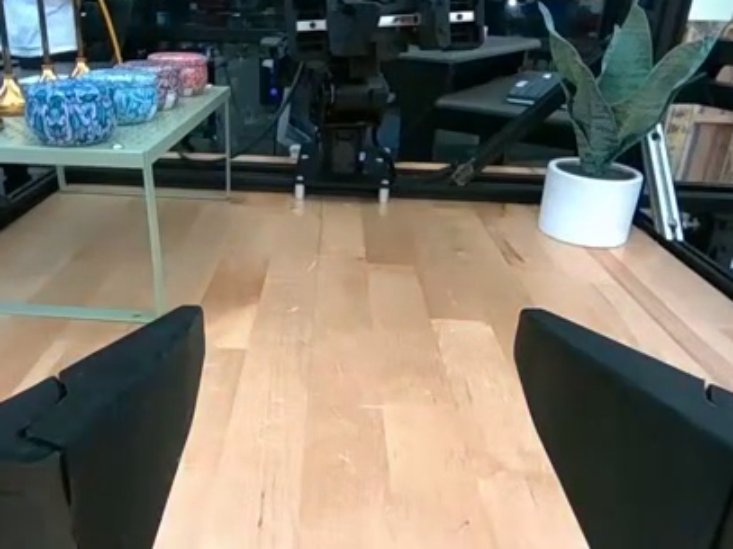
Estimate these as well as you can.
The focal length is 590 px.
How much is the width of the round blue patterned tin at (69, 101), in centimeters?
I'd put it at 5.9 centimeters.
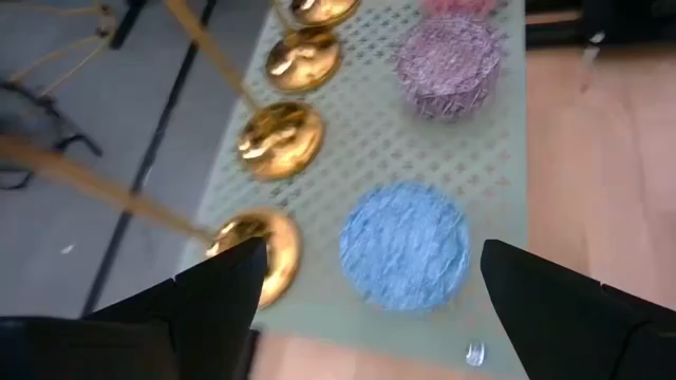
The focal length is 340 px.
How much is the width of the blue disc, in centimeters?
I'd put it at 6.0 centimeters.
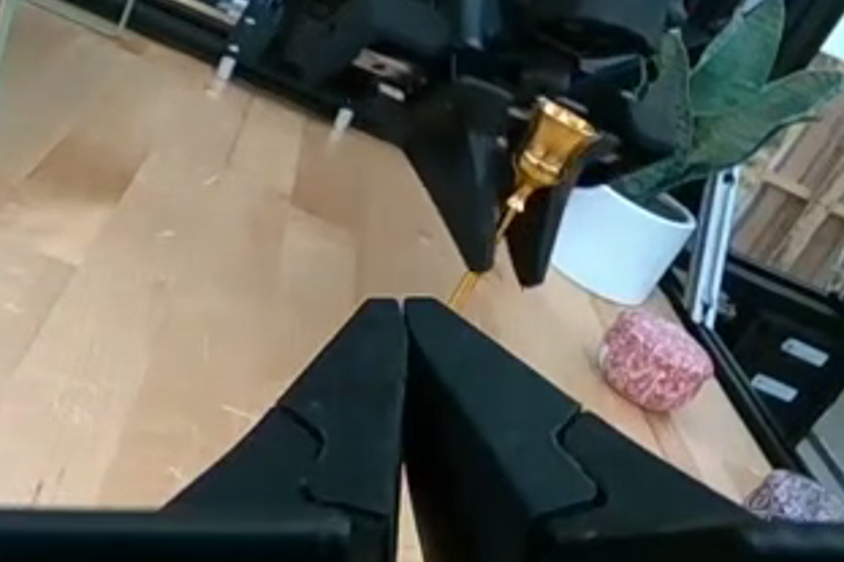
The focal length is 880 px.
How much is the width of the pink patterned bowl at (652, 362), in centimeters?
I'd put it at 5.8 centimeters.
